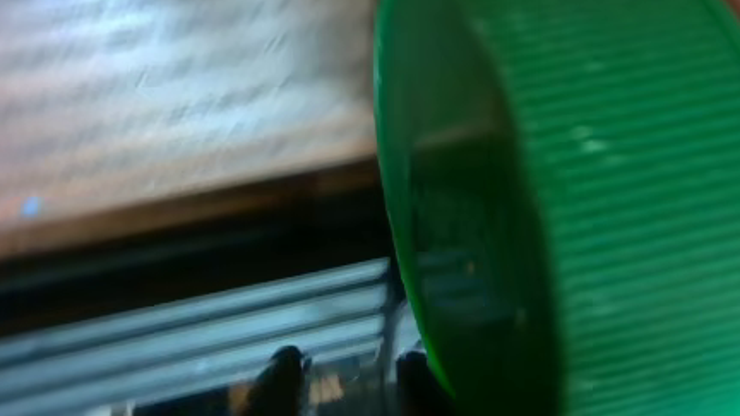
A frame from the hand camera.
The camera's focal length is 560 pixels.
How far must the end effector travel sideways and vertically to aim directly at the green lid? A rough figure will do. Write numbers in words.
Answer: Right: two centimetres; up: five centimetres.
